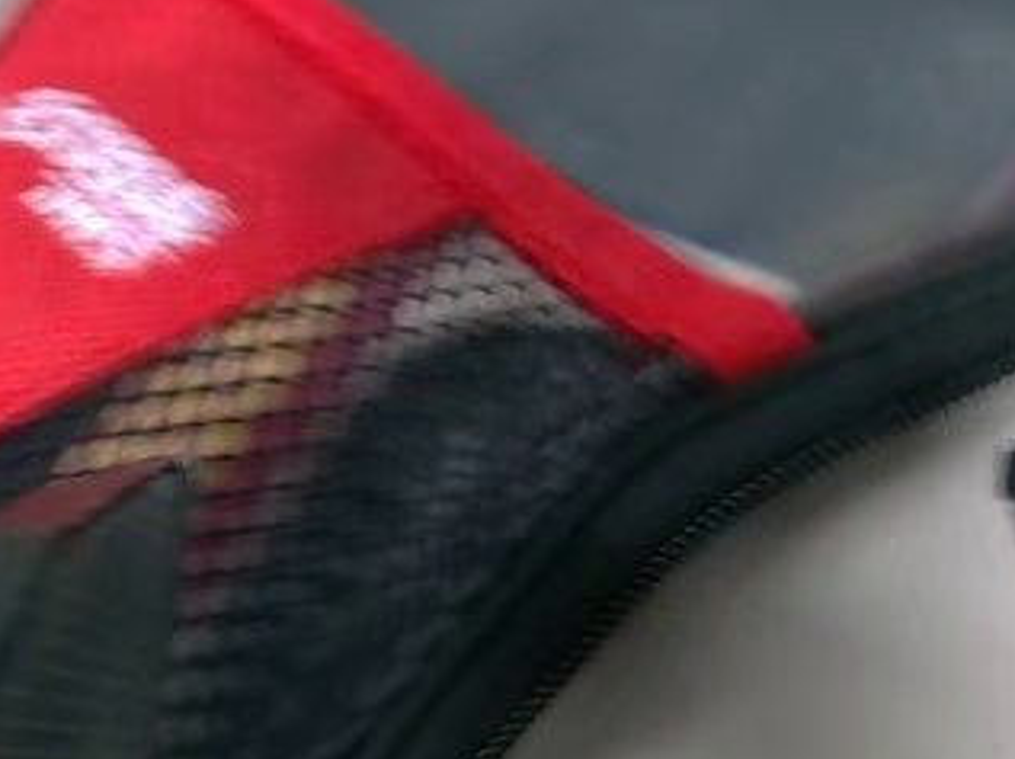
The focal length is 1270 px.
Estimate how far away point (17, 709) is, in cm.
6.8
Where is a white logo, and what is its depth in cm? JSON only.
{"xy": [113, 193], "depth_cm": 15.8}
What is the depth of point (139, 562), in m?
0.09
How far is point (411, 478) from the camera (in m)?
0.14
